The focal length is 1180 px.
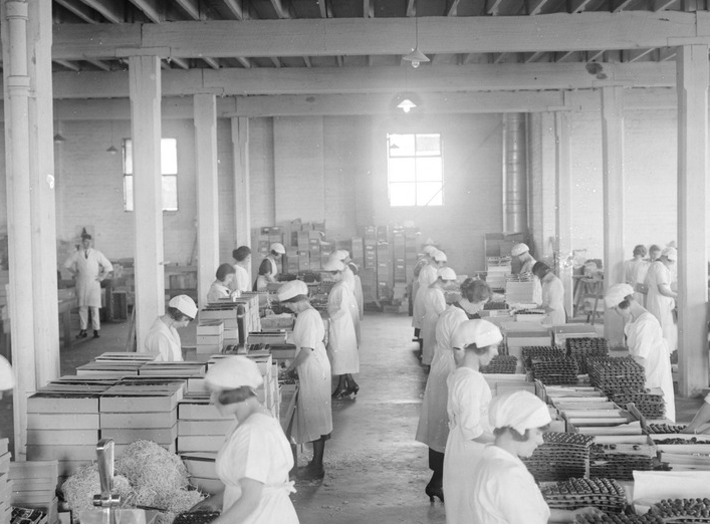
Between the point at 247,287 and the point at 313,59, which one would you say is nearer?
the point at 247,287

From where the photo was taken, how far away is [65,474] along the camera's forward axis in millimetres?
6633

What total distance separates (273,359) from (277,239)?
53.0 feet

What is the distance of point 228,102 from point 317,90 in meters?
5.06

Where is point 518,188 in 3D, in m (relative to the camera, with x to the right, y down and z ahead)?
(3.71, -1.66, 26.75)

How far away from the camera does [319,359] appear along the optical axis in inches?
433

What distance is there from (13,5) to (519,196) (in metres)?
18.4

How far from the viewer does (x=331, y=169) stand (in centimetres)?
2806

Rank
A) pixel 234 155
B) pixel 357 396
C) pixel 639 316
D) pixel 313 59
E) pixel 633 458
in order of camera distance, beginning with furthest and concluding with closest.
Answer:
pixel 234 155 → pixel 313 59 → pixel 357 396 → pixel 639 316 → pixel 633 458

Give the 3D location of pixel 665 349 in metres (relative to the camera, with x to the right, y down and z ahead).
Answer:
(2.71, 0.77, 10.25)

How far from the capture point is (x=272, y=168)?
91.9ft

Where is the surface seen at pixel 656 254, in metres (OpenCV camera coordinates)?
(4.90, -0.12, 19.17)

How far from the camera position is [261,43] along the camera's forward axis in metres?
14.9

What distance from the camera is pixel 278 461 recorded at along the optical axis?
16.6ft

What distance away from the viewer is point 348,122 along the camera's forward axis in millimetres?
28044

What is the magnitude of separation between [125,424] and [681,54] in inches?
412

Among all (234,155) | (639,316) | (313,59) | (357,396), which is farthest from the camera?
(234,155)

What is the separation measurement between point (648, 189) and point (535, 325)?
54.4ft

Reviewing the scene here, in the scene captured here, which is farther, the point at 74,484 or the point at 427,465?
the point at 427,465

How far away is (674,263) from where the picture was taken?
20.3 metres

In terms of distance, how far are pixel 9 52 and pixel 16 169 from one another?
929 mm

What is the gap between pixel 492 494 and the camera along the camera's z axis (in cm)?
447

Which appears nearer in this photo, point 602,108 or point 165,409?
point 165,409
